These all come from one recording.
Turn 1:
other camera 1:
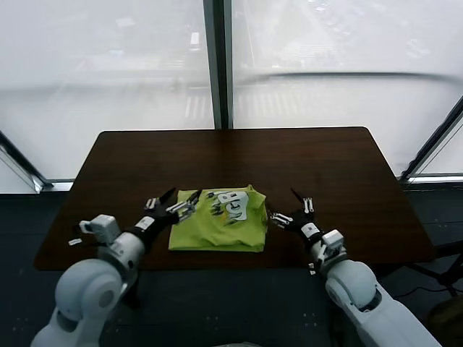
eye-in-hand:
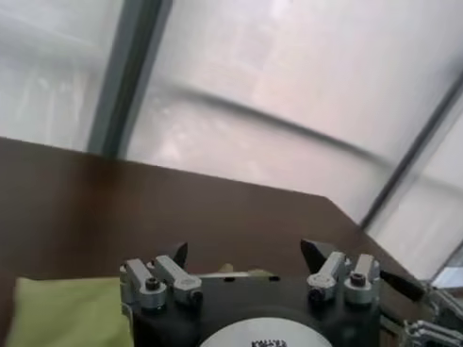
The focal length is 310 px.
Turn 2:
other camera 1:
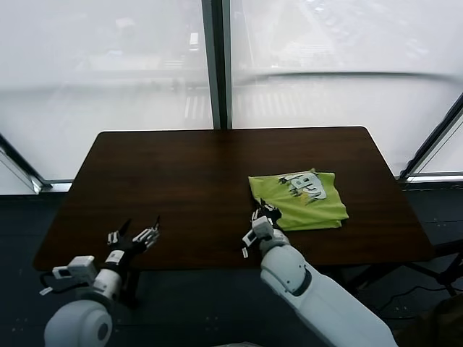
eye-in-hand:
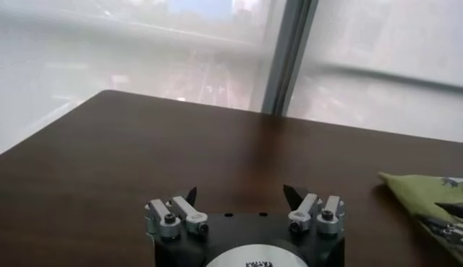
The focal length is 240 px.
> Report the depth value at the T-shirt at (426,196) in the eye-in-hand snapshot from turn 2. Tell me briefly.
Roughly 41.0cm from the viewpoint.
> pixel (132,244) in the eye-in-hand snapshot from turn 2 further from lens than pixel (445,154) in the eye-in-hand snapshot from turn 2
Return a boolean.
False
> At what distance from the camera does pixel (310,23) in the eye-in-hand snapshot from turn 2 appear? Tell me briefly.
Maybe 76.7cm.
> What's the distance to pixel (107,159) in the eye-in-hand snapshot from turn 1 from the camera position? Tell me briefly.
About 61.8cm.
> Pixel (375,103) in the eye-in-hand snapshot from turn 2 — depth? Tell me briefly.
I'd estimate 89.5cm.
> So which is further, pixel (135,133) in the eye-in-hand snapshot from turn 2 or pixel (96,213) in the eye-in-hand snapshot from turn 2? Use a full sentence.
Pixel (135,133) in the eye-in-hand snapshot from turn 2 is the more distant one.
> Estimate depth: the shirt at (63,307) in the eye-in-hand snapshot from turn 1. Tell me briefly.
Roughly 32.3cm from the viewpoint.
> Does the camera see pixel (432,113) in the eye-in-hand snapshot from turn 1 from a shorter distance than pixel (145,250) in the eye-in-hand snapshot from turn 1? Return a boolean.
False
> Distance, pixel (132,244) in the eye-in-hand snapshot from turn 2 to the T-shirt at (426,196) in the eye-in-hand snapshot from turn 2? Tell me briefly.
I'd say 47.4cm.
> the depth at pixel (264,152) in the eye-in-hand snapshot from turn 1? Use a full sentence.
The camera is 101.8cm from pixel (264,152) in the eye-in-hand snapshot from turn 1.
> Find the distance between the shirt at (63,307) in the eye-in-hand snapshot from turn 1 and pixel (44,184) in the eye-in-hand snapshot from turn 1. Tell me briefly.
The distance is about 23.4cm.
